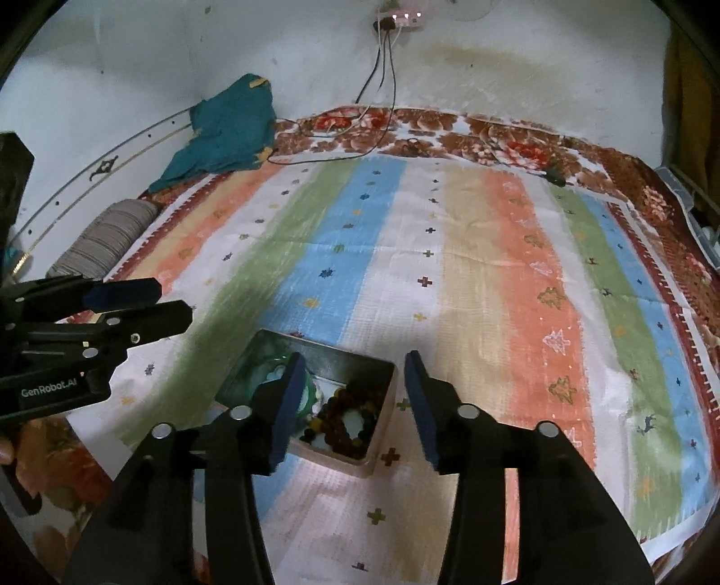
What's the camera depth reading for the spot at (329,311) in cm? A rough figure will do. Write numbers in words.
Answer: thirty-five centimetres
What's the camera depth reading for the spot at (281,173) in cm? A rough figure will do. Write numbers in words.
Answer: sixty-eight centimetres
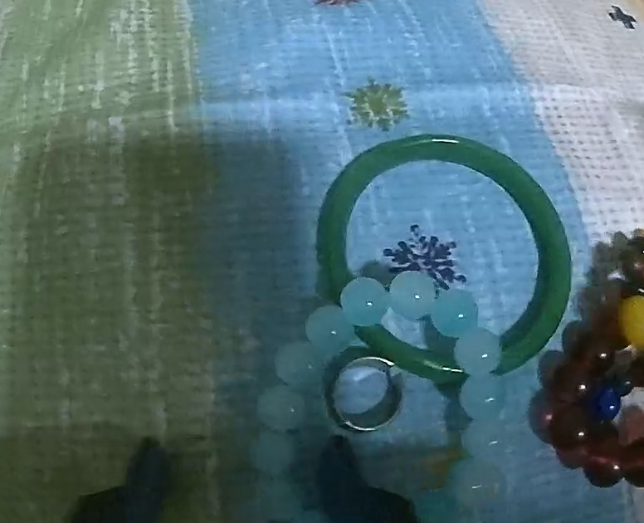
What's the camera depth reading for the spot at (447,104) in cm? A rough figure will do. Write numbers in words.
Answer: seventeen centimetres
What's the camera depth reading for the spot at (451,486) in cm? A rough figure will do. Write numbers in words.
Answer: twelve centimetres
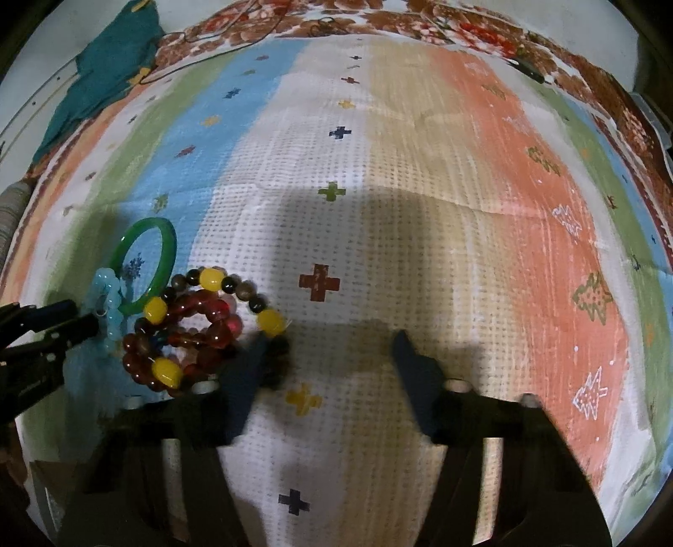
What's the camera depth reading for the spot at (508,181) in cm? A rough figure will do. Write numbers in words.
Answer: fifteen centimetres
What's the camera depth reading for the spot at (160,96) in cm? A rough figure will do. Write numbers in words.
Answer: twenty-seven centimetres
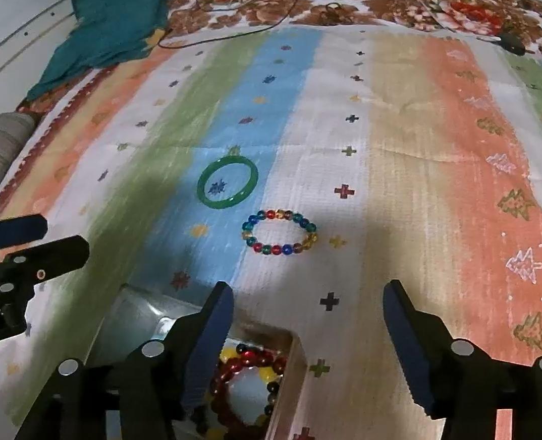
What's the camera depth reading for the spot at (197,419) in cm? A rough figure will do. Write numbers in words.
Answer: twenty centimetres
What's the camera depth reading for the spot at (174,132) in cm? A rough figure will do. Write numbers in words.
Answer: forty-three centimetres
